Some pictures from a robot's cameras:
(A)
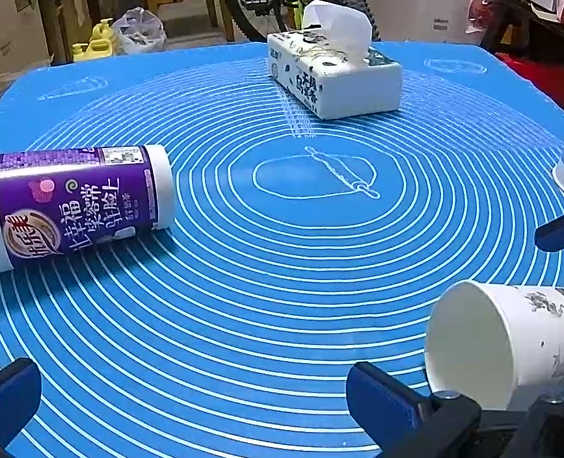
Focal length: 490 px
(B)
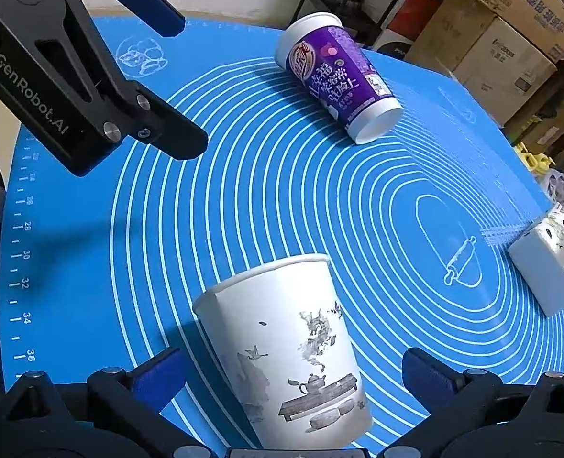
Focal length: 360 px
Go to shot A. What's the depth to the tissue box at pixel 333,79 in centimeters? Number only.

42.2

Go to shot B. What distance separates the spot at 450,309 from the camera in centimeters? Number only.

25.1

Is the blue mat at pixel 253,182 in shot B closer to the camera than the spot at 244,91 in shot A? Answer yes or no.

Yes.

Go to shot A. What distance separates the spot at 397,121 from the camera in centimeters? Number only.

45.5

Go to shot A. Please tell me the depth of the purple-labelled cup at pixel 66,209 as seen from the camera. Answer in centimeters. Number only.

25.8

